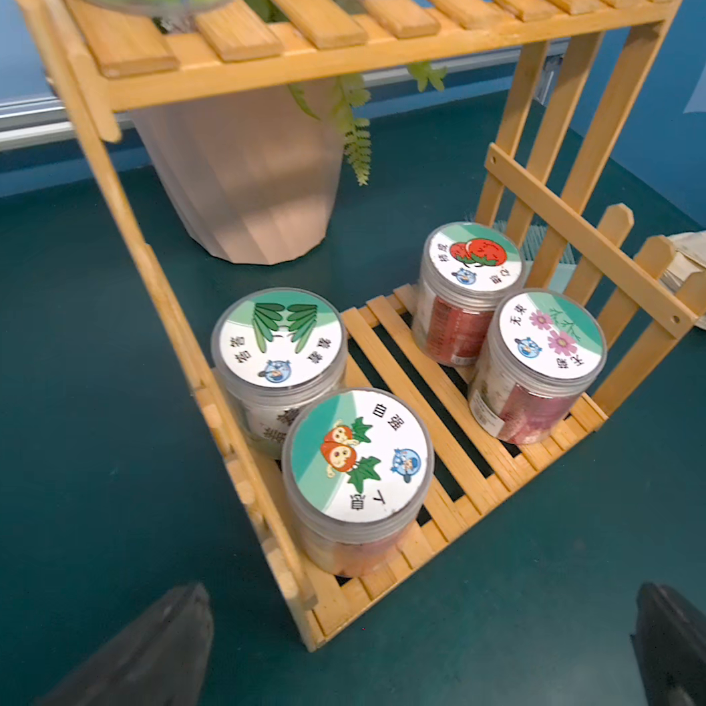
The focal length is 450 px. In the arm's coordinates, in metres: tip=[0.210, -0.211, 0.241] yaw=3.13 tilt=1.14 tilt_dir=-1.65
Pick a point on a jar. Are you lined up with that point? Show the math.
Jar: at (471, 264)
Going straight down, the gripper lands at: (366, 679)
Gap right in the image ~ 0.056 m
Gap up in the image ~ 0.234 m
Image right, in the arm's axes = (cos(yaw), sin(yaw)) = (cos(3.13), sin(3.13)) = (-1.000, 0.012)
Image up, in the arm's axes = (-sin(yaw), cos(yaw)) = (-0.012, -1.000)
Move = gap right * image right + gap up * image up = 0.056 * (-1.000, 0.012) + 0.234 * (-0.012, -1.000) = (-0.059, -0.233) m
Target = tip + move = (0.210, -0.211) + (-0.059, -0.233) = (0.151, -0.444) m
Length of the move = sqrt((-0.059)**2 + (-0.233)**2) = 0.240 m
Lined up (within 0.02 m)? 0.240 >= 0.02, so no
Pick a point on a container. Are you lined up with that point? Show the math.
Container: at (356, 451)
Going straight down, the gripper lands at: (366, 679)
Gap right in the image ~ -0.017 m
Gap up in the image ~ 0.088 m
Image right, in the arm's axes = (cos(yaw), sin(yaw)) = (cos(3.13), sin(3.13)) = (-1.000, 0.012)
Image up, in the arm's axes = (-sin(yaw), cos(yaw)) = (-0.012, -1.000)
Move = gap right * image right + gap up * image up = -0.017 * (-1.000, 0.012) + 0.088 * (-0.012, -1.000) = (0.016, -0.088) m
Target = tip + move = (0.210, -0.211) + (0.016, -0.088) = (0.226, -0.299) m
Length of the move = sqrt(0.016**2 + (-0.088)**2) = 0.089 m
Lined up (within 0.02 m)? 0.089 >= 0.02, so no
